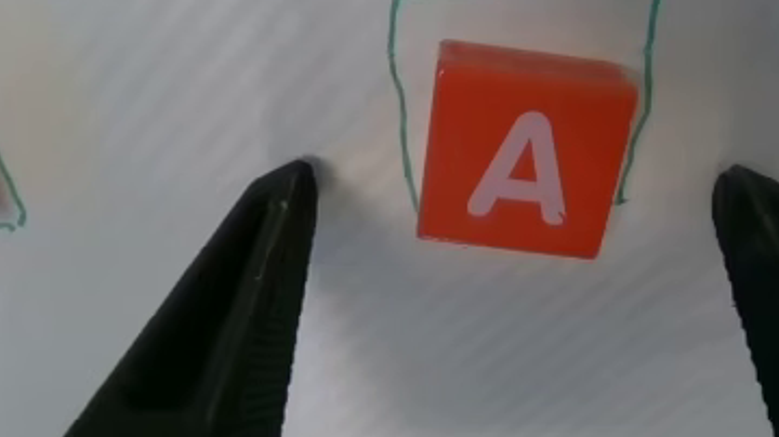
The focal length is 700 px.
Width-wise, the cube located at column 520, row 150 comes in at 2.9 cm.
From the look of it, the cube located at column 520, row 150 is 10.5 cm from the camera.
